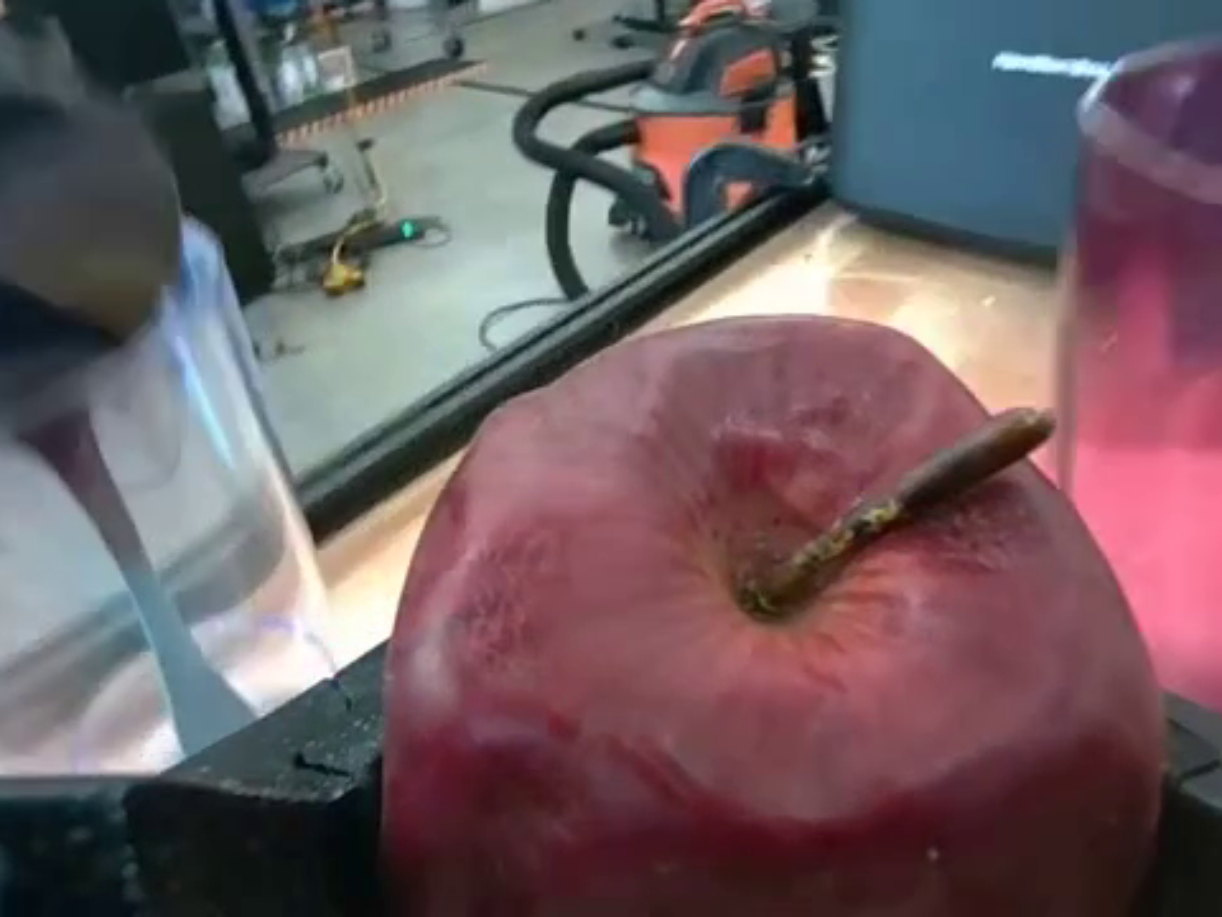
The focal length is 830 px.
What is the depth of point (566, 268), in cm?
209.2
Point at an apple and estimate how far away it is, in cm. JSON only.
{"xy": [770, 663], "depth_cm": 5.9}
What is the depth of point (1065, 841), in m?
0.054
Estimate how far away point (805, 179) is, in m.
0.476
